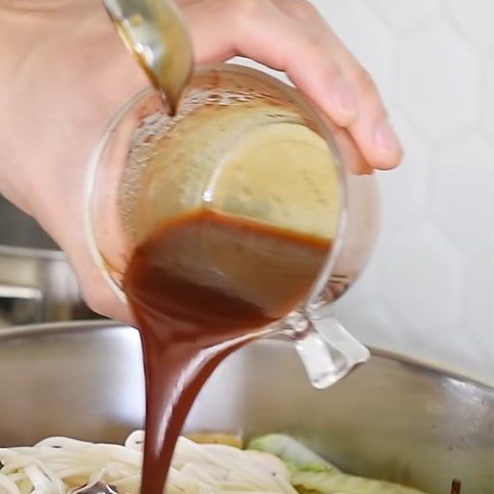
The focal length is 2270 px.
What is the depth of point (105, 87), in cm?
77.1
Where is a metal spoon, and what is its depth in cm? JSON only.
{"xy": [145, 28], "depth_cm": 66.1}
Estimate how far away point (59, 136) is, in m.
0.776
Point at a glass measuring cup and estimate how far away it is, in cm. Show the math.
Pixel: (244, 183)
Endpoints: (117, 114), (359, 273)
Span in pixels = sqrt((359 - 117)^2 + (273 - 114)^2) = 290 px
Physical span: about 9.4 cm
Depth = focal length * physical span / span in pixels = 2270 * 9.4 / 290 = 73.6 cm
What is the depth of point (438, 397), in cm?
81.0
